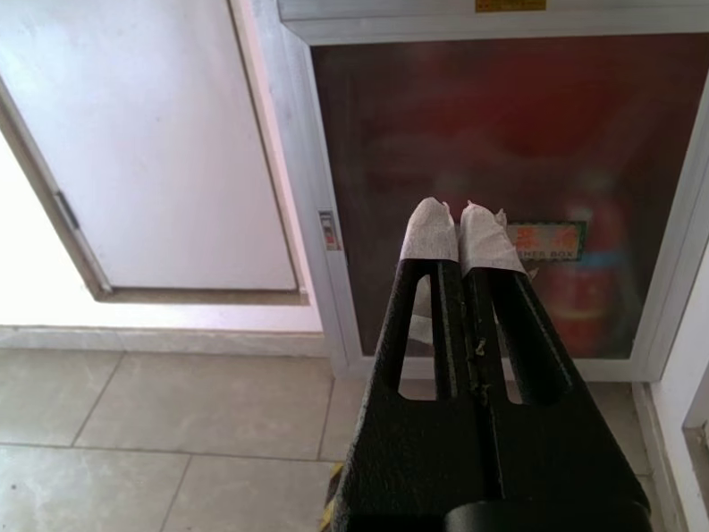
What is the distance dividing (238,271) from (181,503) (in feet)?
1.751

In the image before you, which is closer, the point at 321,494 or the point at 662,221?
the point at 662,221

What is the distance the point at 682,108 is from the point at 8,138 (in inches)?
50.55

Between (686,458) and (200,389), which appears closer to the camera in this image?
(686,458)

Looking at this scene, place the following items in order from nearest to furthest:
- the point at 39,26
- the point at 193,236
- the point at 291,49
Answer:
the point at 291,49 → the point at 39,26 → the point at 193,236

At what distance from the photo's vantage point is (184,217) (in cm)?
137.0

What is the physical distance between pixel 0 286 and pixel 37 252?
0.199 m

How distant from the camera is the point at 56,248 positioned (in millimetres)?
1461

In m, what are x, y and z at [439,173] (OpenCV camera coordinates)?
(0.139, -0.152, 0.935)

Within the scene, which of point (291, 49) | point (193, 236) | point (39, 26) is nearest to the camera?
point (291, 49)

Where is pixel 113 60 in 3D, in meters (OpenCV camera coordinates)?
(-0.457, -0.393, 1.136)

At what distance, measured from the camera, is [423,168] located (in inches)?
36.78

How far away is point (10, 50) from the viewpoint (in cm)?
115.9

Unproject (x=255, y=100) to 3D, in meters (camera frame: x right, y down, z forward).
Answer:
(-0.191, -0.322, 1.142)

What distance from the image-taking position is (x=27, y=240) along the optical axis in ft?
4.779

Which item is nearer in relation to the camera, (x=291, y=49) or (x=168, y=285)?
(x=291, y=49)

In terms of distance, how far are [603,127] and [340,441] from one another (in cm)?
91.8

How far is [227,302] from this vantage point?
1505 millimetres

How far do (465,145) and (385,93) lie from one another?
5.84 inches

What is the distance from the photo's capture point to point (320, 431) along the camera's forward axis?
1.412 m

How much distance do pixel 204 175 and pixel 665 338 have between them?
1.005 m

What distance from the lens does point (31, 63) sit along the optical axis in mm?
1169

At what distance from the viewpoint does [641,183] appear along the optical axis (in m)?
0.887
